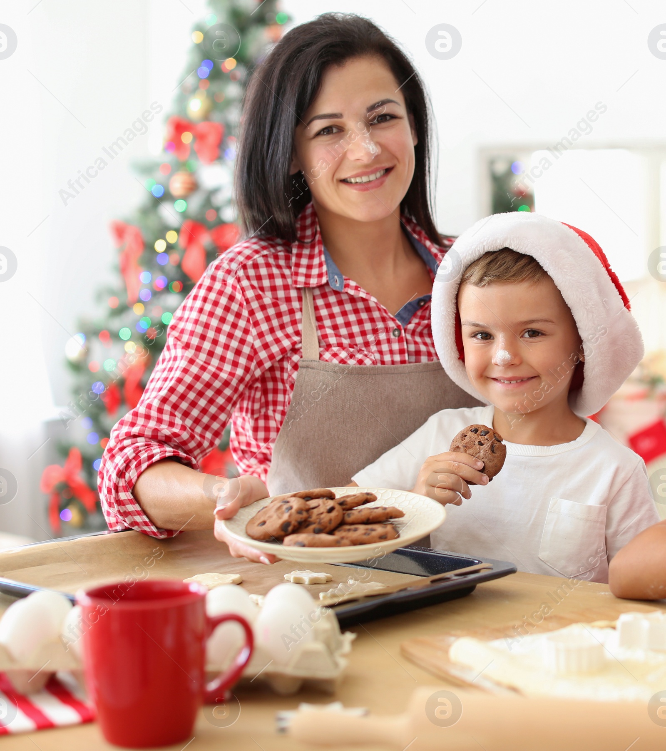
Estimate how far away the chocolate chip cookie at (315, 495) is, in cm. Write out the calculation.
Opposite edges: (290, 495), (335, 493)
Actual size ≈ 6.5 cm
Size in the image = √((335 - 290)² + (495 - 493)²) = 45 px
Focal length ≈ 800 px
Distance from the camera = focal length · actual size / size in the image = 800 · 6.5 / 45 = 115.6 cm
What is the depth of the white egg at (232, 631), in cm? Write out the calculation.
Opposite edges: (224, 584), (224, 669)
Actual size ≈ 7.8 cm
Size in the image = 669 - 584 = 85 px
Distance from the camera = focal length · actual size / size in the image = 800 · 7.8 / 85 = 73.4 cm
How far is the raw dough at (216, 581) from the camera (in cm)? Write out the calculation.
Opposite edges: (185, 581), (239, 574)
Actual size ≈ 7.4 cm
Size in the image = √((239 - 185)² + (581 - 574)²) = 54 px
Distance from the camera = focal length · actual size / size in the image = 800 · 7.4 / 54 = 109.6 cm
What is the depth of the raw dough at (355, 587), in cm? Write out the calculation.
Opposite edges: (319, 597), (384, 585)
Actual size ≈ 8.5 cm
Size in the image = √((384 - 319)² + (597 - 585)²) = 66 px
Distance from the camera = focal length · actual size / size in the image = 800 · 8.5 / 66 = 103.0 cm
